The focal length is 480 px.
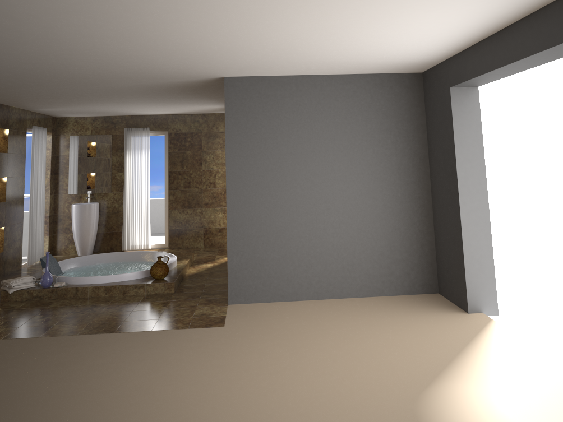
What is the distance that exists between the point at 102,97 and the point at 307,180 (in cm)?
325

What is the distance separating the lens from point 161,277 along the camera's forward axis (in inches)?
247

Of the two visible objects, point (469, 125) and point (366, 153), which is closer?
point (469, 125)

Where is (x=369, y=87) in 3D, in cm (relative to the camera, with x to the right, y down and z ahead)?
(102, -141, 548)

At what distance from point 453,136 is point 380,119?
3.09 feet

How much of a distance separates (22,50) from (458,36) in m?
3.66

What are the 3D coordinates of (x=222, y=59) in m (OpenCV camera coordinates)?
(-0.56, -1.42, 4.44)

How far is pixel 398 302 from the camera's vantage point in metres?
5.45

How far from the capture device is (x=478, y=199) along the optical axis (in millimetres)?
4903

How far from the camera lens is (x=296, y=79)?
5.42m

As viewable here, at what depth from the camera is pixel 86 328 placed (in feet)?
16.4

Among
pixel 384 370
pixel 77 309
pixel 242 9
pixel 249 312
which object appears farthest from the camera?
pixel 77 309

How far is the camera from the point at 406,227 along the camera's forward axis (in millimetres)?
5648

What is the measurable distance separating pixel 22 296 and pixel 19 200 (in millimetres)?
2303

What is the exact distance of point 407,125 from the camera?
18.2ft

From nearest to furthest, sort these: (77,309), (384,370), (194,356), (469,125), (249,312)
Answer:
(384,370), (194,356), (469,125), (249,312), (77,309)

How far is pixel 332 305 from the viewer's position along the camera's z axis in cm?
542

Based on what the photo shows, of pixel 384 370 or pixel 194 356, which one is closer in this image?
pixel 384 370

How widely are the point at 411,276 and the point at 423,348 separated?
1601 mm

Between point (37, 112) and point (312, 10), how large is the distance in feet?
22.1

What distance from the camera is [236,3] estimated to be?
2853 millimetres

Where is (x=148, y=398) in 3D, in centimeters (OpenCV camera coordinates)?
(-86, 118, 353)

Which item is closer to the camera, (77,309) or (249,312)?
(249,312)
